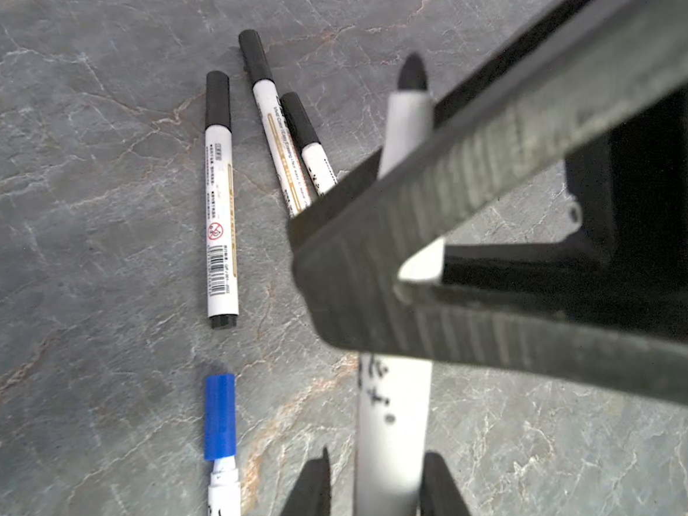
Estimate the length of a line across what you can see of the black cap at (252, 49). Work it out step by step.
Physical size ~ 3.2 cm
Endpoints: (246, 30), (261, 79)
Apparent size = sqrt((261 - 246)**2 + (79 - 30)**2) = 51 px
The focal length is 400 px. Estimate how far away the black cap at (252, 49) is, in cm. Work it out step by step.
Depth = focal length * physical size / apparent size = 400 * 3.2 / 51 = 25.1 cm
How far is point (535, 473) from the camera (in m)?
0.25
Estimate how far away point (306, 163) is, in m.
0.24
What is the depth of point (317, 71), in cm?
27.1
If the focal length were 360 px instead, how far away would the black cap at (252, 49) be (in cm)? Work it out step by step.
Depth = focal length * physical size / apparent size = 360 * 3.2 / 51 = 22.6 cm
